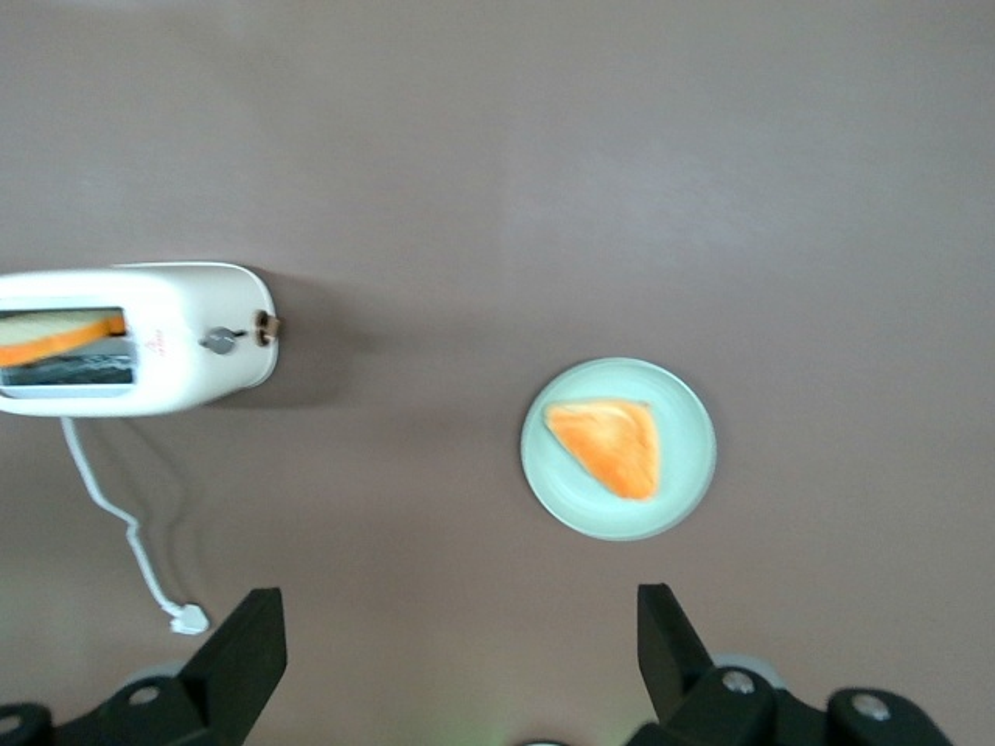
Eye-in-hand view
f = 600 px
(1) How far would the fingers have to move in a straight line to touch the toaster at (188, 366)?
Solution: 17.6 inches
